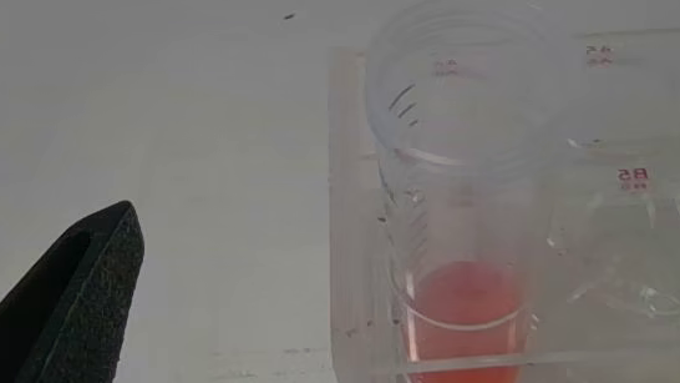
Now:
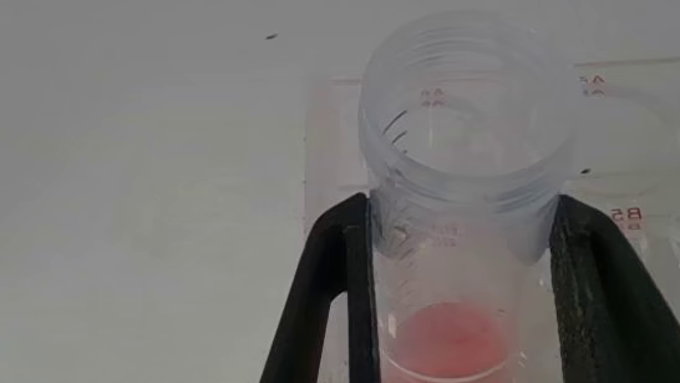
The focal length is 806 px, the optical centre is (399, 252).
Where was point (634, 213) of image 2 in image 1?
[640, 174]
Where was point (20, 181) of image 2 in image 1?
[50, 157]
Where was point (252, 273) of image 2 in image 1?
[274, 241]
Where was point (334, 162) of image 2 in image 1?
[354, 131]
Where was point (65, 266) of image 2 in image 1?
hidden
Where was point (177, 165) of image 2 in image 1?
[200, 139]
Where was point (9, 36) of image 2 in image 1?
[34, 18]
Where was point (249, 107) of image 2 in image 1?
[268, 83]
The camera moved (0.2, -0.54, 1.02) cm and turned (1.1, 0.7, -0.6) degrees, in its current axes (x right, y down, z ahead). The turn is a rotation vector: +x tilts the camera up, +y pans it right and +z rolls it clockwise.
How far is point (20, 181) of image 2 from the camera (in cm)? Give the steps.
Same point in image 1: (50, 157)
Lens distortion: small
Without the rotation = (50, 157) rotated by (-1.1, -0.7, 0.6) degrees = (40, 168)
Parallax in x = 40 - 20 = 20 px
Pixels from centre = 40 - 399 = -359 px
Depth = (focal length * move right - pixels from centre * move ahead) / parallax = (806 * 0.2 - (-359) * 1.02) / 20 = (161.2 - (-366.18)) / 20 = 527.38 / 20 = 26.4 cm
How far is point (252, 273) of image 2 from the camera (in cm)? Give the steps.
Same point in image 1: (274, 241)
Lens distortion: small
Without the rotation = (274, 241) rotated by (-1.1, -0.7, 0.6) degrees = (264, 255)
Parallax in y = 255 - 273 = -18 px
Pixels from centre = 255 - 252 = 3 px
Depth = (focal length * move down - pixels from centre * move ahead) / parallax = (806 * (-0.54) - 3 * 1.02) / (-18) = (-435.24 - 3.06) / (-18) = -438.3 / (-18) = 24.4 cm
